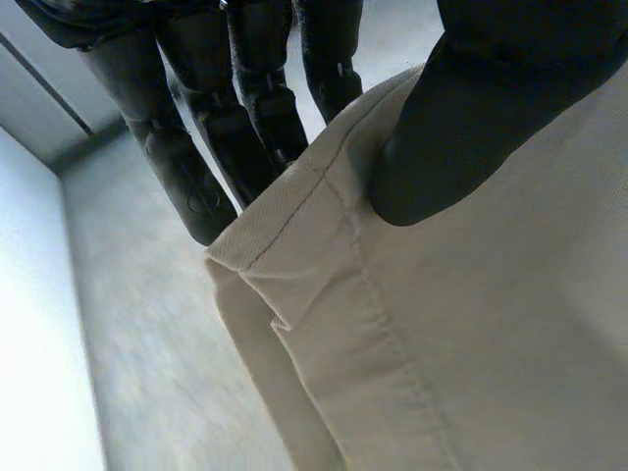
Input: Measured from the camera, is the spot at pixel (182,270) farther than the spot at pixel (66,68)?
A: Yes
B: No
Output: B: No
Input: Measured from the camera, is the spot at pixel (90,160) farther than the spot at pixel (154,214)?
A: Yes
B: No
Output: A: Yes
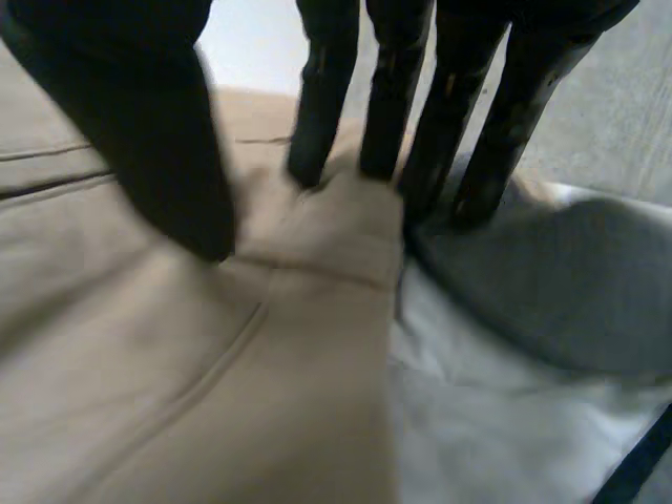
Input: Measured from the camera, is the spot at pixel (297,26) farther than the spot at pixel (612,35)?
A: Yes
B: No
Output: A: Yes
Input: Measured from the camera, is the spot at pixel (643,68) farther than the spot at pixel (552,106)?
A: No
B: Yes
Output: A: No
